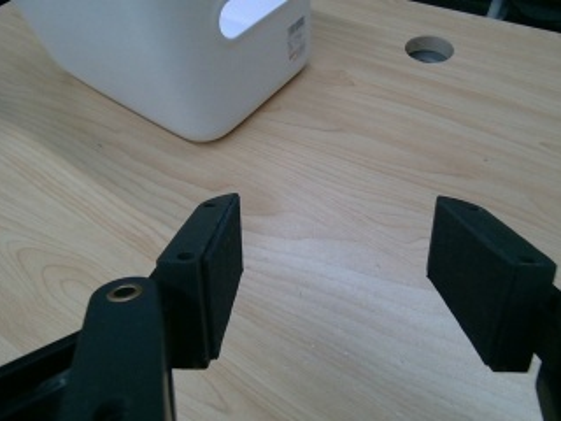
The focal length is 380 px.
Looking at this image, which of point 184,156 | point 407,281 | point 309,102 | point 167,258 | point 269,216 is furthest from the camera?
point 309,102

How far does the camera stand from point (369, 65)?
0.382m

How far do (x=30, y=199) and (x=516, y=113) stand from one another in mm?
423

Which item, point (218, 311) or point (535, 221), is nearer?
point (218, 311)

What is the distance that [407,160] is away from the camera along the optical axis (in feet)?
1.002

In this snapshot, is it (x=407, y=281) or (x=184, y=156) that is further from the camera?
(x=184, y=156)

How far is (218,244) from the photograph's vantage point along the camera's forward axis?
0.082 metres

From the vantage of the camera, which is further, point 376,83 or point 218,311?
point 376,83

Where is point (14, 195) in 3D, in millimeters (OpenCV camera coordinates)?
(-222, -13, 333)

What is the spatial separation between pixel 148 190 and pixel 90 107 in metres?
0.138

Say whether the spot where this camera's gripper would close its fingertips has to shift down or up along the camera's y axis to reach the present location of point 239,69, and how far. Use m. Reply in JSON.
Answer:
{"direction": "up", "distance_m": 0.117}

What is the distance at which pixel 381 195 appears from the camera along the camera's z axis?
288mm

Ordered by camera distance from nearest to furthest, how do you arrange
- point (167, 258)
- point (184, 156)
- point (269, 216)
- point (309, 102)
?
point (167, 258), point (269, 216), point (184, 156), point (309, 102)

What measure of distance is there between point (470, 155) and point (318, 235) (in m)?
0.145

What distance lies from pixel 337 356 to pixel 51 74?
0.421 metres

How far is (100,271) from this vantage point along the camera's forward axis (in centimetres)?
28.1

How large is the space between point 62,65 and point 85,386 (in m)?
0.428

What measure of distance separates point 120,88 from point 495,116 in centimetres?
33.0

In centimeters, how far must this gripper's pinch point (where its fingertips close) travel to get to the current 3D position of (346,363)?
14.2

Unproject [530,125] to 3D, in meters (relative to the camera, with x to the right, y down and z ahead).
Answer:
(0.215, -0.073, 0.313)

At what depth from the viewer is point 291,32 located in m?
0.327

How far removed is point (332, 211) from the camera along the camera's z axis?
286mm

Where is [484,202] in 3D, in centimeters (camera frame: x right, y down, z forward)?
(15.2, -0.6, 27.4)

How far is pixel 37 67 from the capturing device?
0.440 metres

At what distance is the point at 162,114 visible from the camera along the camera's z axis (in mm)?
325

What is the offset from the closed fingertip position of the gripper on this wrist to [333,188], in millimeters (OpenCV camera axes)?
(26, -24, 186)

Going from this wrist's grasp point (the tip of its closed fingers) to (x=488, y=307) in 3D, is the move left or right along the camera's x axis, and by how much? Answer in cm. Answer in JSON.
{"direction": "right", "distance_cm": 2.8}
